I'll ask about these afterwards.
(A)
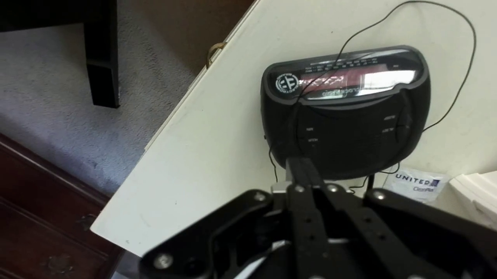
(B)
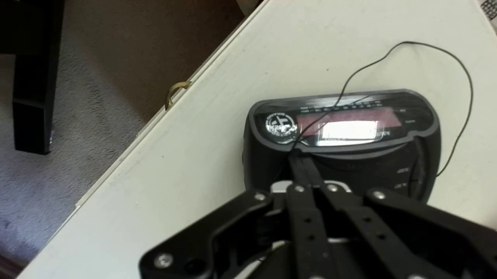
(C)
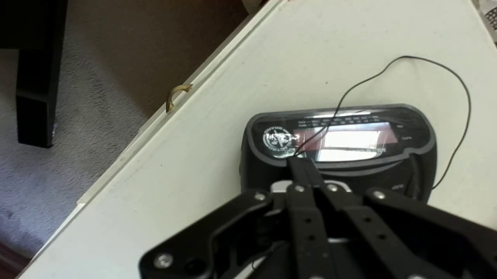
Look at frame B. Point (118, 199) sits 208 mm from the camera.
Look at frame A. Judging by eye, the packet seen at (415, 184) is 312 mm from the camera.
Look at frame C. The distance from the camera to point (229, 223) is 102 mm.
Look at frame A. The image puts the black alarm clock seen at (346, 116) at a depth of 224 mm.
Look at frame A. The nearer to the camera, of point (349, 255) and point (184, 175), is point (349, 255).
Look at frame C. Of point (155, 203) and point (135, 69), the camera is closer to point (155, 203).
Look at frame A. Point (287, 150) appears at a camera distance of 243 mm.
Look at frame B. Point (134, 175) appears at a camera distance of 205 mm.
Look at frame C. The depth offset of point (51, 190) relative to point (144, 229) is 665 mm.
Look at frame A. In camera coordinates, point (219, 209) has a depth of 112 mm.
